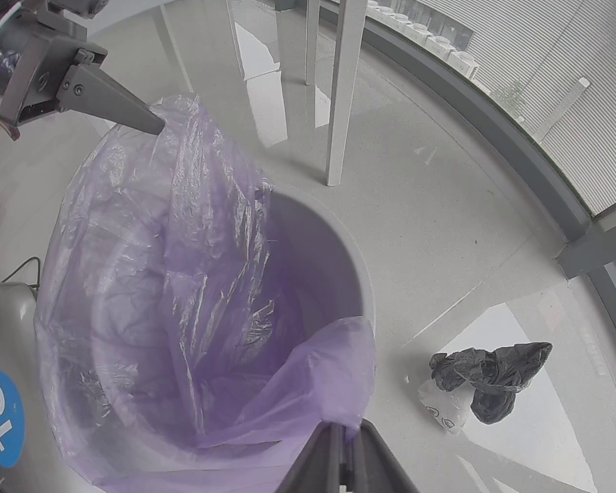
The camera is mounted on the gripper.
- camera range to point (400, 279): 41.4 cm
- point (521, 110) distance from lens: 49.1 cm
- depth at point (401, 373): 35.1 cm
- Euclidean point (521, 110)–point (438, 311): 59.5 cm
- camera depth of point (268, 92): 64.9 cm
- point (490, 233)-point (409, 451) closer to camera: point (409, 451)
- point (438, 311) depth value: 38.6 cm
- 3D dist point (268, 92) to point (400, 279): 59.6 cm
